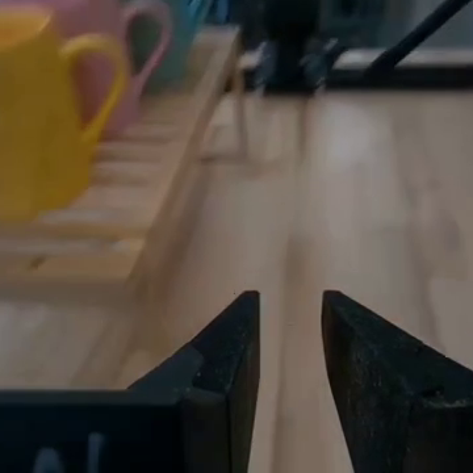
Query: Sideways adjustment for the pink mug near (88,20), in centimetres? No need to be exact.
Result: Close to 12 centimetres left.
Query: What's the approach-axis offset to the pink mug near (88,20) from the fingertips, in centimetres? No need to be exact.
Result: 21 centimetres forward.
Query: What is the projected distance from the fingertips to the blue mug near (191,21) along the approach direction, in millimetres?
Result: 348 millimetres.
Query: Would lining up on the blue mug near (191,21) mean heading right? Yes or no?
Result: no
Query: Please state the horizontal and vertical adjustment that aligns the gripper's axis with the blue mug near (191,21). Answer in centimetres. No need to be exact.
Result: Shift 8 centimetres left and 11 centimetres up.
